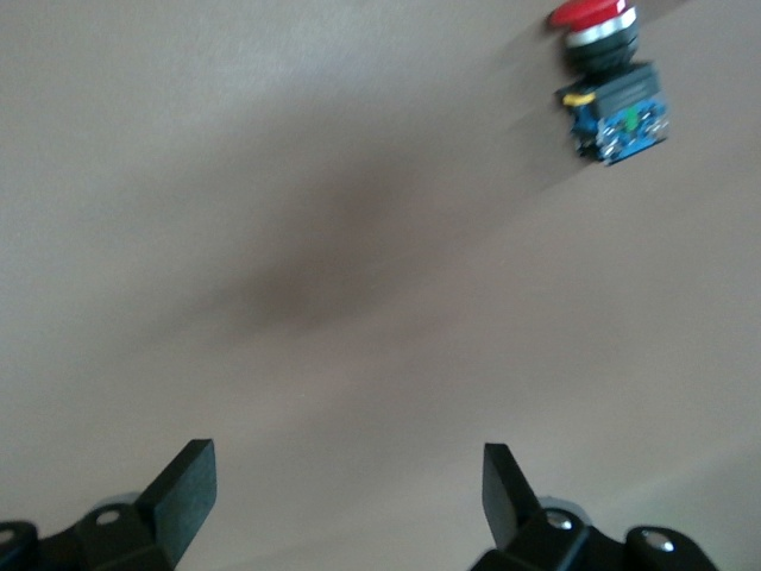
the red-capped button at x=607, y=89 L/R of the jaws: right
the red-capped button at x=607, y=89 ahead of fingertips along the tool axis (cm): 7.1
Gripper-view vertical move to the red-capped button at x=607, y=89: up
